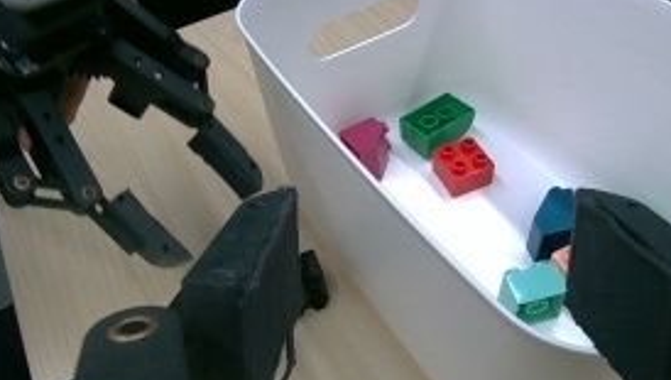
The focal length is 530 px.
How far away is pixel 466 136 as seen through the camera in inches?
15.69

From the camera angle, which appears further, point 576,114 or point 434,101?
point 434,101

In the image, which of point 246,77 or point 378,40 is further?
point 246,77

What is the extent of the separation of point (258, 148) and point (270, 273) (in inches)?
13.88

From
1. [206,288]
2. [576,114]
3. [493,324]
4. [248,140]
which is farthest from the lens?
[248,140]

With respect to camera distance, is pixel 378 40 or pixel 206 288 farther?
pixel 378 40

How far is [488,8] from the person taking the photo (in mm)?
352

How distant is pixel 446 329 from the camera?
202 mm

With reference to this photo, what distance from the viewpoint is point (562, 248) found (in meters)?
0.307

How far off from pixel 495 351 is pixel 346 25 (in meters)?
0.418

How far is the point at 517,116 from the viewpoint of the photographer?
0.378 meters

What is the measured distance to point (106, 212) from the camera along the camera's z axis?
22.1 cm

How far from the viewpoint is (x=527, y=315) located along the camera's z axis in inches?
11.12

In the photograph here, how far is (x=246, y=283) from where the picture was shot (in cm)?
7.1

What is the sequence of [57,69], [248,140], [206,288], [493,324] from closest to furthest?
[206,288], [493,324], [57,69], [248,140]

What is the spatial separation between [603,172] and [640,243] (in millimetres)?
286

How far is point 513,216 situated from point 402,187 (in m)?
0.079

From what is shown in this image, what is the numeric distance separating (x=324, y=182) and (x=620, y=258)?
0.624 ft

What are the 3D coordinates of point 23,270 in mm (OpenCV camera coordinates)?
(-205, 54, 373)

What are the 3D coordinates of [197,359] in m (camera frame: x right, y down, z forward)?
(-0.018, 0.023, 0.073)

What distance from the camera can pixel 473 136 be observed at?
39.9 cm

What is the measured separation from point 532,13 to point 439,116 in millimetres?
96

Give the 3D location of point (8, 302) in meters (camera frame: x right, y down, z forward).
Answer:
(-0.643, 0.224, 1.119)
